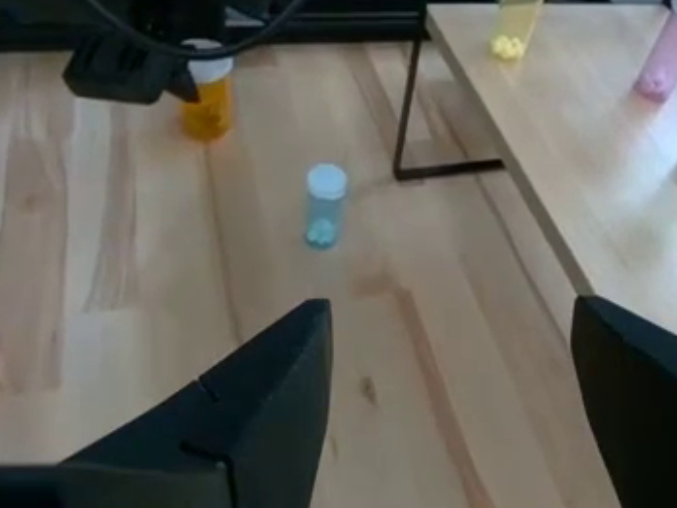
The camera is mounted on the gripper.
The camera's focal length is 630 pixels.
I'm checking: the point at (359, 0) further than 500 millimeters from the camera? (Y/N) Y.
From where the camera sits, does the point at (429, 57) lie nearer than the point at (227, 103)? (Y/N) N.
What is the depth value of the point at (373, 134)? Approx. 541 millimeters.
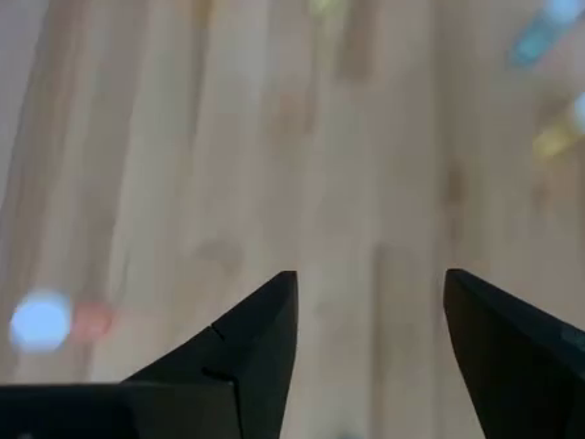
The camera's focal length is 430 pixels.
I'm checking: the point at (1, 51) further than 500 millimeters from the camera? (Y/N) N.
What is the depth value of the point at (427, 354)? Approx. 278 millimeters.
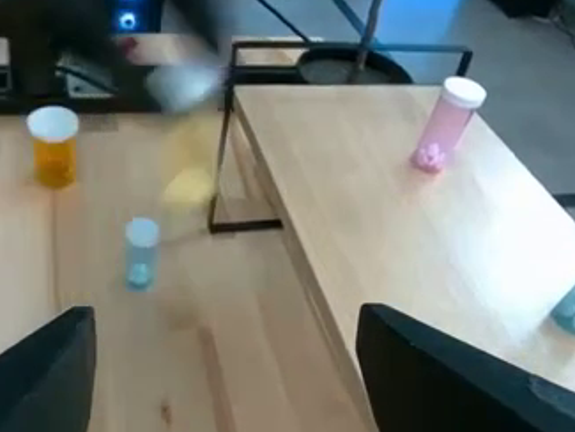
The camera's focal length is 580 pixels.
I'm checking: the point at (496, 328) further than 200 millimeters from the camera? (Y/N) Y.
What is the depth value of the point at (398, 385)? Approx. 94 millimeters.
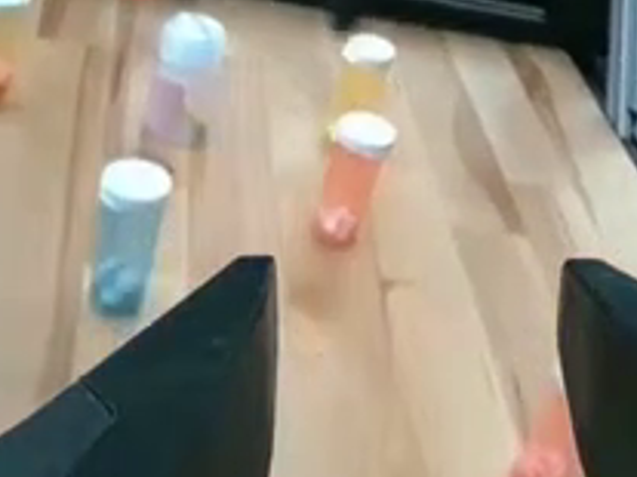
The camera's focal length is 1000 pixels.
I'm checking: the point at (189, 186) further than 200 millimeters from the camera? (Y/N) Y.
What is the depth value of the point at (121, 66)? Approx. 547 millimeters.
